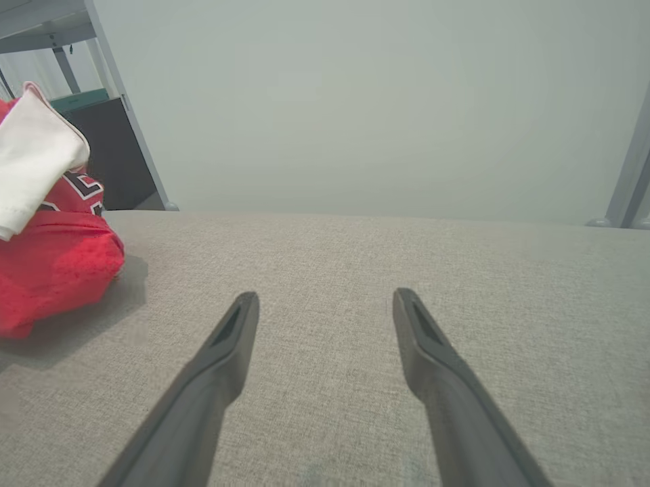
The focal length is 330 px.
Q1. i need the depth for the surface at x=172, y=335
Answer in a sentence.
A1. The surface at x=172, y=335 lies at roughly 236 millimeters from the camera.

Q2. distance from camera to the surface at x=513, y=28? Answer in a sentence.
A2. Relative to the camera, the surface at x=513, y=28 sits at a depth of 442 millimeters.

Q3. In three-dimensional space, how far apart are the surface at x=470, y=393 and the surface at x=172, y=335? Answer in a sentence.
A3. A straight line from the surface at x=470, y=393 to the surface at x=172, y=335 would be 221 millimeters long.

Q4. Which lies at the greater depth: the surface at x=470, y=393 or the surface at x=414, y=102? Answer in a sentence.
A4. Of the surface at x=470, y=393 and the surface at x=414, y=102, the one sitting further away is the surface at x=414, y=102.

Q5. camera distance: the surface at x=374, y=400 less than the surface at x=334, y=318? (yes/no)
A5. Yes.

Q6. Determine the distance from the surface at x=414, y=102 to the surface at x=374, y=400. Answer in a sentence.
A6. The distance of the surface at x=414, y=102 from the surface at x=374, y=400 is about 481 millimeters.

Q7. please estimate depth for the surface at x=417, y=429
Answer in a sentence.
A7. From the viewpoint of this photo, the surface at x=417, y=429 is 159 millimeters away.

